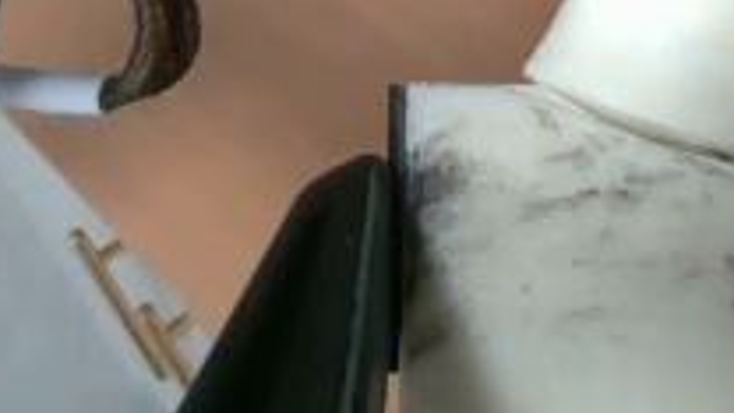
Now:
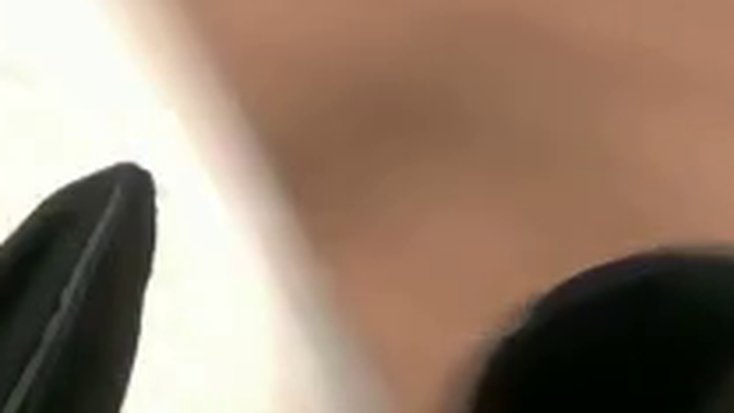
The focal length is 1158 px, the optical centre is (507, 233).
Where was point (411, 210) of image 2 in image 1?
hidden
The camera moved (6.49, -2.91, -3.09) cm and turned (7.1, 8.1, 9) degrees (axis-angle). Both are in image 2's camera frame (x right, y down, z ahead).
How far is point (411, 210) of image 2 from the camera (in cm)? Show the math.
In image 1: hidden, so can't triangulate
Depth by eye ≈ 69.4 cm
